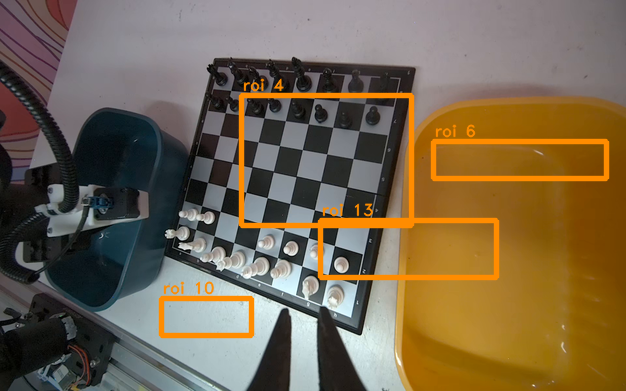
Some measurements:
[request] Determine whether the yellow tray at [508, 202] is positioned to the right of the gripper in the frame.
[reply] Yes.
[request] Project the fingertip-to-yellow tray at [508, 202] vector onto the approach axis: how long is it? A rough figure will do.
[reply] 13 cm.
